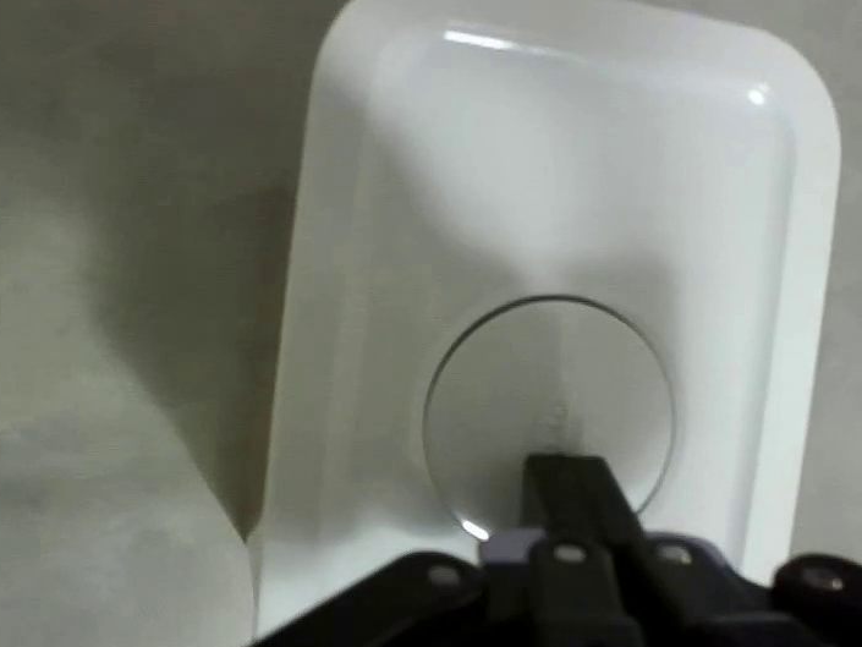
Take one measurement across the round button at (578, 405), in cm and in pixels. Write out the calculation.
Physical size ≈ 5.2 cm
Opposite edges: (425, 432), (670, 390)
Size in the image = √((670 - 425)² + (432 - 390)²) = 249 px
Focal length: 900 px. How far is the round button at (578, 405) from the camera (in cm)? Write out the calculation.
Depth = focal length · physical size / size in the image = 900 · 5.2 / 249 = 18.8 cm
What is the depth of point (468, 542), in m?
0.19
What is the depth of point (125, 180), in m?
0.30
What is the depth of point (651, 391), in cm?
18.7
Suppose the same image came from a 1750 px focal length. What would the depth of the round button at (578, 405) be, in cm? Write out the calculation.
Depth = focal length · physical size / size in the image = 1750 · 5.2 / 249 = 36.5 cm
